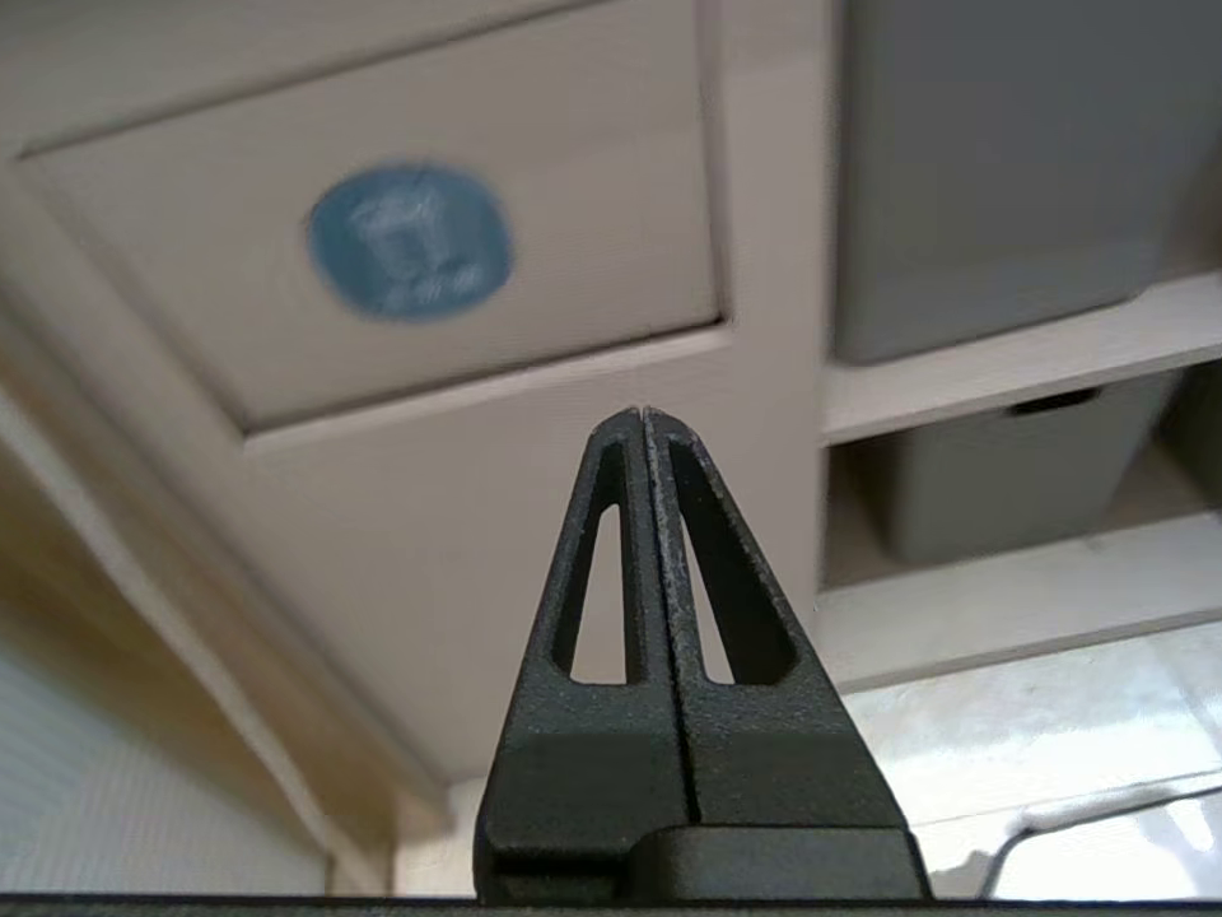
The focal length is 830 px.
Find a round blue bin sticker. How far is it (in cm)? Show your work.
Position in the image: (407, 227)
Edges: (311, 257), (505, 229)
Size in pixels = sqrt((505 - 311)**2 + (257 - 229)**2) = 196 px
Physical size ~ 9.6 cm
Depth = focal length * physical size / size in pixels = 830 * 9.6 / 196 = 40.7 cm
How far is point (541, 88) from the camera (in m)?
0.353
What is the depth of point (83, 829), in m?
0.495
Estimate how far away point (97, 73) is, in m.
0.321
